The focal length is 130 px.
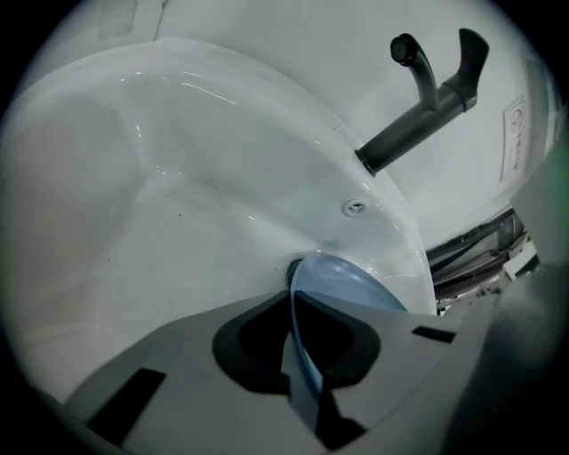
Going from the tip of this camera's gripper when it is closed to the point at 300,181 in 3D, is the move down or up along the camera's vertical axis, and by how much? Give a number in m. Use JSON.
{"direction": "up", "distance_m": 0.101}

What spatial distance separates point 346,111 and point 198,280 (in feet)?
0.979

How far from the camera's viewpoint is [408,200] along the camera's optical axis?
0.885ft

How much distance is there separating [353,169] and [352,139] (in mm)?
82

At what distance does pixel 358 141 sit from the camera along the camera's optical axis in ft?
0.590

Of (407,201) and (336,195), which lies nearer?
(336,195)

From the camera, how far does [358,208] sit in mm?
157

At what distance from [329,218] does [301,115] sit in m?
0.124

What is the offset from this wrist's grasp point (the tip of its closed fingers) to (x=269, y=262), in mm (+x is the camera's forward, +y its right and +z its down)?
(51, -28, -9)

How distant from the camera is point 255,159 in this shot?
0.392ft

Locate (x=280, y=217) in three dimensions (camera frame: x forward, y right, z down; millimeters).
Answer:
(173, -7, -12)

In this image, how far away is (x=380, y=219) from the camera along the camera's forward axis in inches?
6.62

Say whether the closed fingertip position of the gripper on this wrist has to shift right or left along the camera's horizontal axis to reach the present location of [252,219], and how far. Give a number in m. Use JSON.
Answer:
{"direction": "left", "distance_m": 0.048}

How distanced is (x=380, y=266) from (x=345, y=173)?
0.248m

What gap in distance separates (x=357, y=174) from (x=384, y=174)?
131 millimetres

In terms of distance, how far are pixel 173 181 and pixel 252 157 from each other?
90 mm

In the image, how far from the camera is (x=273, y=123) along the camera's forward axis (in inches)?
3.79

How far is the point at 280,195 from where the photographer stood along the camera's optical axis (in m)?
0.151

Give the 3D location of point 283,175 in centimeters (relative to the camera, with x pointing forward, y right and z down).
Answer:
(13.2, -0.3, -5.3)

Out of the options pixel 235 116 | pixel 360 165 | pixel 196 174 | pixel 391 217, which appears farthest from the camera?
pixel 391 217

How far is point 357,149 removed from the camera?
0.157 meters

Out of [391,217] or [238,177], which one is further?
[391,217]

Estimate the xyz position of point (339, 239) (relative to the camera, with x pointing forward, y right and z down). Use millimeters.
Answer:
(203, 84, 20)

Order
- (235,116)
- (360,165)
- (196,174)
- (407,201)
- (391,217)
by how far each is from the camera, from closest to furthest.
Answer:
(235,116), (196,174), (360,165), (391,217), (407,201)

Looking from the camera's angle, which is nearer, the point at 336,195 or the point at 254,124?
the point at 254,124

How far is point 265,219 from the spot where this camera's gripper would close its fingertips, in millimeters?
92

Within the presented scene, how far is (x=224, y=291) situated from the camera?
0.407ft
